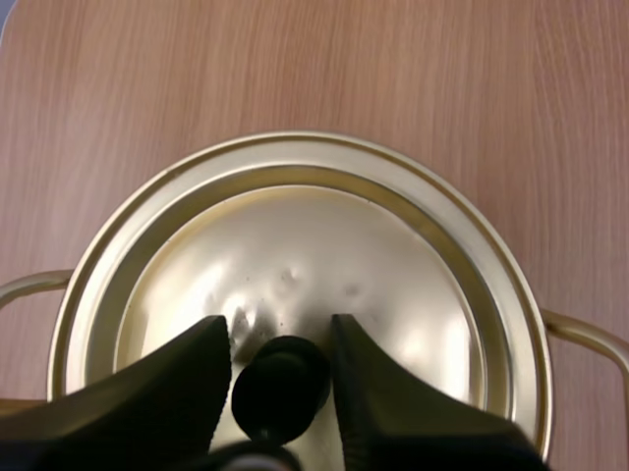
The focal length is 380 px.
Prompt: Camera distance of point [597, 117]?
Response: 19.6 cm

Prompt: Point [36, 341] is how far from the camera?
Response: 22.0 cm

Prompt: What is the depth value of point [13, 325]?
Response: 22.3 cm

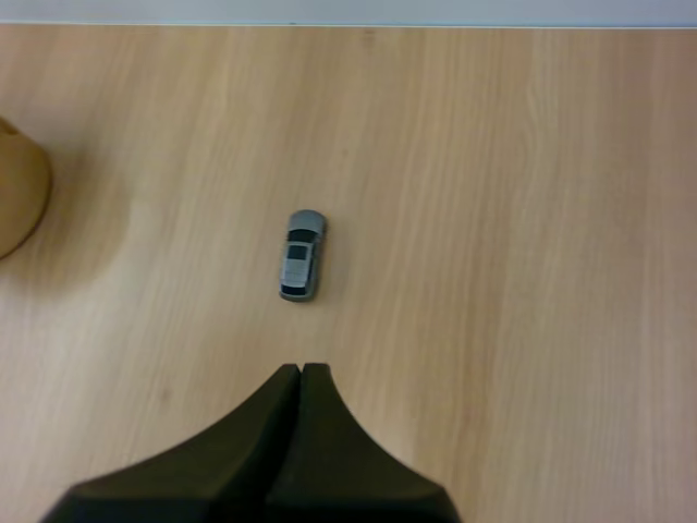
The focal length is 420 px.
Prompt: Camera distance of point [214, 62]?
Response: 37.9 cm

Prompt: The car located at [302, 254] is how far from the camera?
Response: 29.3 cm

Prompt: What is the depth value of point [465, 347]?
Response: 27.9 cm

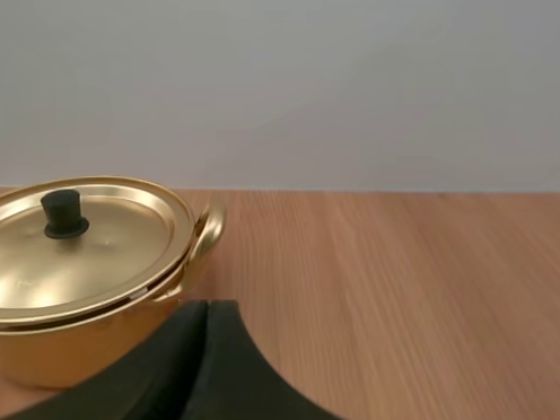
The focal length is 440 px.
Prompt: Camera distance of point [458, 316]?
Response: 32.8 cm

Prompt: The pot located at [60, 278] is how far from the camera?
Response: 24.1 cm

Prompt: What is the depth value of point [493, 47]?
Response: 42.9 cm

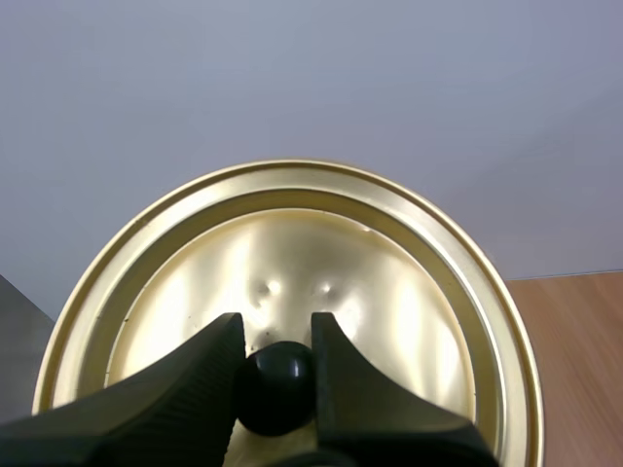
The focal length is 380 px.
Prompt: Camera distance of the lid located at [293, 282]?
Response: 15.3 cm

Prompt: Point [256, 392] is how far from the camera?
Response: 11.1 cm

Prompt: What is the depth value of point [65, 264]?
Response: 52.2 cm

